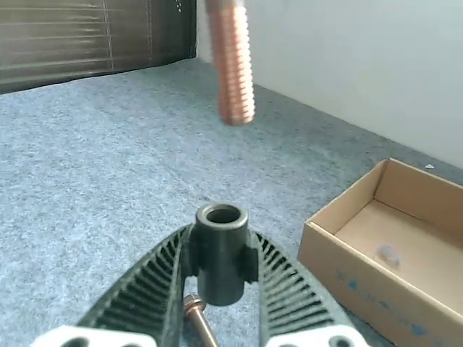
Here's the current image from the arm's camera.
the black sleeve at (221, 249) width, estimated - 2 cm
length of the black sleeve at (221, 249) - 4 cm
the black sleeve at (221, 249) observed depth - 11 cm
